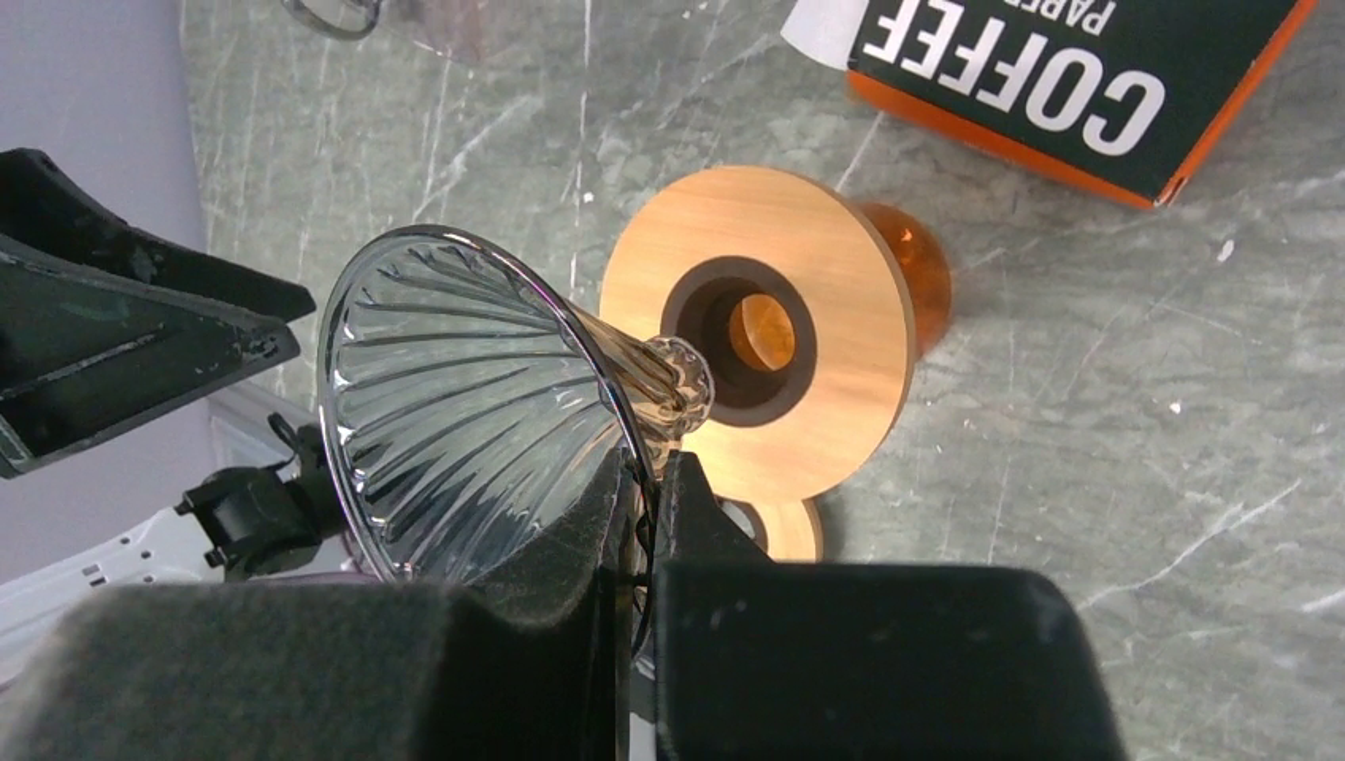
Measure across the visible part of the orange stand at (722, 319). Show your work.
True span ≈ 11.9 cm
Edge pixels: (611, 257), (895, 416)
Apparent span = sqrt((895 - 611)^2 + (416 - 257)^2) = 325 px
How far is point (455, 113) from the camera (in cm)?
48.4
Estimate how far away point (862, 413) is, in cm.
22.4
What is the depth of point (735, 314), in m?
0.259
